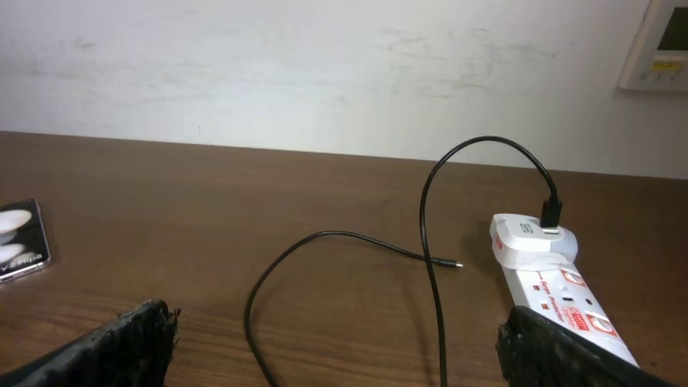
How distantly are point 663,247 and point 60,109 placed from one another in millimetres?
981

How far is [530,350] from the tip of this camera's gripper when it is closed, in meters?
0.05

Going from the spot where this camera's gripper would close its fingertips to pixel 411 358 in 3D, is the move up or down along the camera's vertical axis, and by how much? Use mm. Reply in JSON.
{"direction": "down", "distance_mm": 97}

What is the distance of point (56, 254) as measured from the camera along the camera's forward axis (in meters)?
0.38

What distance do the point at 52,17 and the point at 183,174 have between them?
35.7 centimetres

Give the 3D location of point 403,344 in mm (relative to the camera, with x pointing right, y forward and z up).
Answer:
(52, 289, -126)

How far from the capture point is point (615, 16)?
1.568 ft

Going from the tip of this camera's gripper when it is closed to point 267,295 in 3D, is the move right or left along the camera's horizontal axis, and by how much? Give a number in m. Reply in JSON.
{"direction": "left", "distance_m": 0.070}

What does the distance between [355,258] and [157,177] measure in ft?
1.16

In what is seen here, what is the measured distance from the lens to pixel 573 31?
49.3cm

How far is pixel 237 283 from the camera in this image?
0.35 m

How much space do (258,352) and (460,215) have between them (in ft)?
1.00

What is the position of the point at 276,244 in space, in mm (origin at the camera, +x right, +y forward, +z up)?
(-74, 402, -60)

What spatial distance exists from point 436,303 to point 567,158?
41.8 centimetres

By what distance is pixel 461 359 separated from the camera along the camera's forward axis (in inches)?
10.89

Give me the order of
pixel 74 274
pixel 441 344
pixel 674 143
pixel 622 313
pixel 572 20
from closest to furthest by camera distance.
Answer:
pixel 441 344 < pixel 622 313 < pixel 74 274 < pixel 572 20 < pixel 674 143

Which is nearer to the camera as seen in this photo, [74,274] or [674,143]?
[74,274]

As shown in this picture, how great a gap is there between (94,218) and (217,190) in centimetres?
15.5

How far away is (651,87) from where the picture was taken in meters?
0.50

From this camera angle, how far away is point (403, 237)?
418 millimetres

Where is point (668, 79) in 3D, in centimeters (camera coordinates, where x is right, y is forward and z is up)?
(46.9, 49.6, 16.3)

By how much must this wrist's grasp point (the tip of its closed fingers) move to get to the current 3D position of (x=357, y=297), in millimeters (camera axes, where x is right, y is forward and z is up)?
(16, 239, -65)

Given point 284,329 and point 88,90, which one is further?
point 88,90

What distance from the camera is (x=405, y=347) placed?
28.6 cm

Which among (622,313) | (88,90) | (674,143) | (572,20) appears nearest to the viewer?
(622,313)

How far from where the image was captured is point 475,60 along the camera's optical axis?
0.53 meters

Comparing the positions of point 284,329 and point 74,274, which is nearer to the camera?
point 284,329
